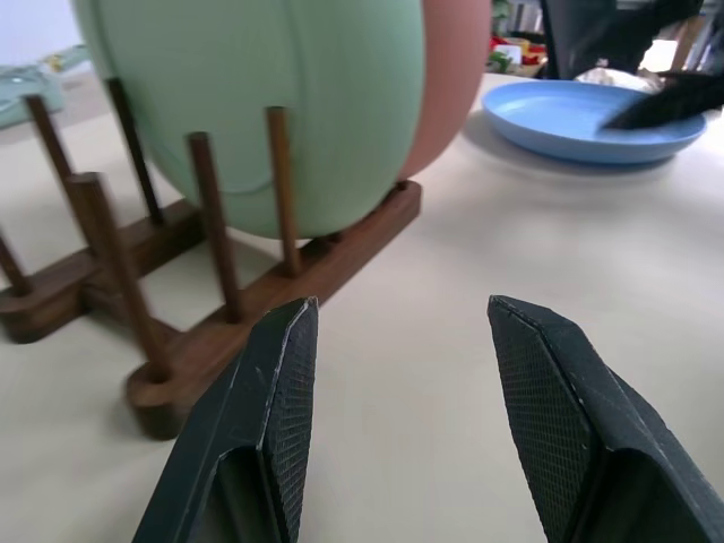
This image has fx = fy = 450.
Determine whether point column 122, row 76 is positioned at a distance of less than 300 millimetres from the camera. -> Yes.
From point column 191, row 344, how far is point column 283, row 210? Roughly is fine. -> ~66 millimetres.
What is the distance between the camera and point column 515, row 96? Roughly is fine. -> ~493 millimetres.
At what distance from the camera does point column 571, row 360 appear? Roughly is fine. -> ~71 millimetres.
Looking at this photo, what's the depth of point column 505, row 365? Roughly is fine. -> ~96 millimetres.
